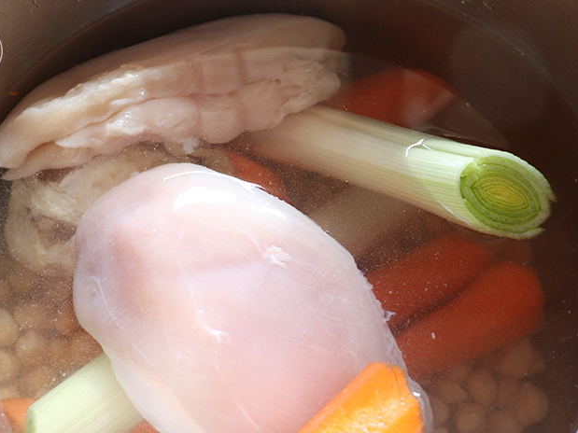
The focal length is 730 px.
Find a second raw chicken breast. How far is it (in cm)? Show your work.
Pixel: (222, 313)
Opposite edges: (99, 201), (323, 405)
Size in the image = sqrt((323 - 99)**2 + (405 - 201)**2) = 303 px
True size ~ 8.5 cm
Distance = focal length * true size / size in the image = 730 * 8.5 / 303 = 20.5 cm
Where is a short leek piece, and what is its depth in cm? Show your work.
Pixel: (414, 170)
Opposite edges: (248, 136), (548, 206)
Size in the image = sqrt((548 - 248)**2 + (206 - 136)**2) = 308 px
True size ~ 9.9 cm
Distance = focal length * true size / size in the image = 730 * 9.9 / 308 = 23.5 cm
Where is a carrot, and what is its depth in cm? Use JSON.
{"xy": [16, 422], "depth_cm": 21.5}
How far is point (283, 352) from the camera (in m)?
0.202
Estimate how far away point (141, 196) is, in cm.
21.6
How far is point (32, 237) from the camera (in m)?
0.227
